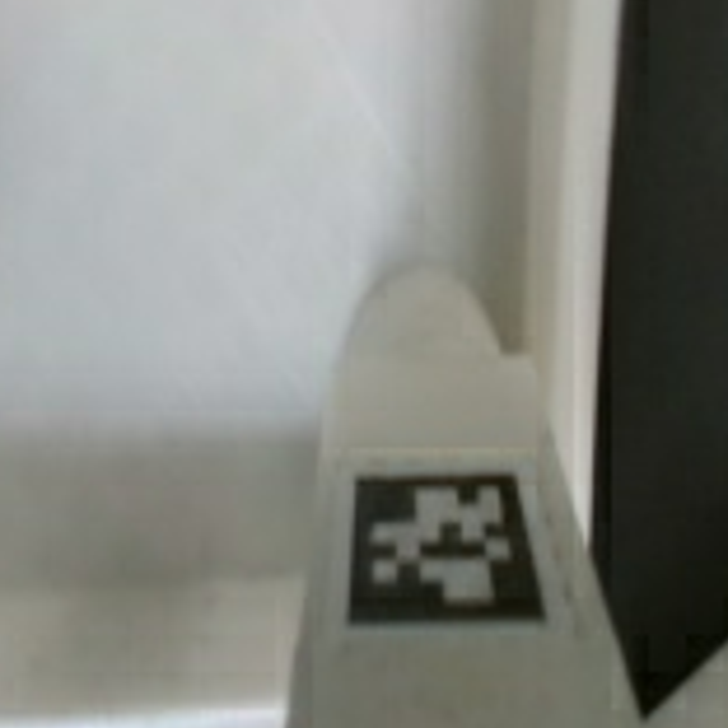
The z-distance from the camera to the point at <72, 585> is 14.6 cm.
Relative to the camera, the point at <189, 301> sits at a depth of 14.2 cm.
The point at <254, 371> has a depth from the camera of 14.4 cm.
From where the picture was taken, the point at <77, 366> is about 14.5 cm away.
The depth at the point at <562, 25> is 13.1 cm.
